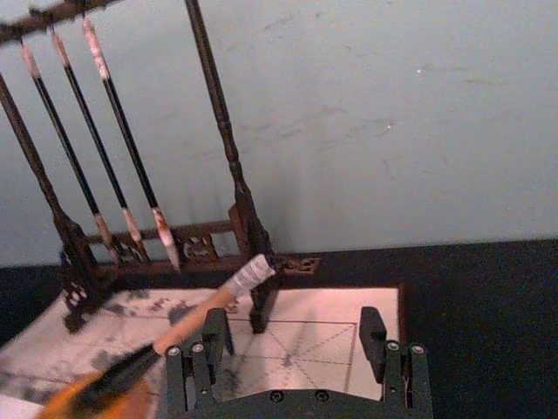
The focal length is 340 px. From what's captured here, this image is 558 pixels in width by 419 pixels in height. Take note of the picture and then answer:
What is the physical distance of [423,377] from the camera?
0.400ft

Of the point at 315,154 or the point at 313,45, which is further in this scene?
the point at 315,154

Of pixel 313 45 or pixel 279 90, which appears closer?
pixel 313 45

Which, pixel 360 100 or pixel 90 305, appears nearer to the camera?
pixel 360 100

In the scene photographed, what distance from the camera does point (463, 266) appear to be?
370mm

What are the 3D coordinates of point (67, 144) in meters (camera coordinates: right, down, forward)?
(-0.225, -0.070, 0.366)

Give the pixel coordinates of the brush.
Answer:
[201, 312]

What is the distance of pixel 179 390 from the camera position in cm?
12.1

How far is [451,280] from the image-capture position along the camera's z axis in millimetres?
355

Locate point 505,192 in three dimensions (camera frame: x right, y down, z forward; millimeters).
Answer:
(253, -19, 378)

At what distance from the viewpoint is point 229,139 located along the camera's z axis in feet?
1.070

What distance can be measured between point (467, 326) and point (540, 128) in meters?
0.213

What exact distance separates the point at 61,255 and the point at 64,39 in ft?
0.943

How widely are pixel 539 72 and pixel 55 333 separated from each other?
24.45 inches

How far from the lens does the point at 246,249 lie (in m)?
0.349

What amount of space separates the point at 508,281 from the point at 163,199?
0.453 m

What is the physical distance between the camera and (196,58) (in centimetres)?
41.6

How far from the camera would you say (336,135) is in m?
0.408
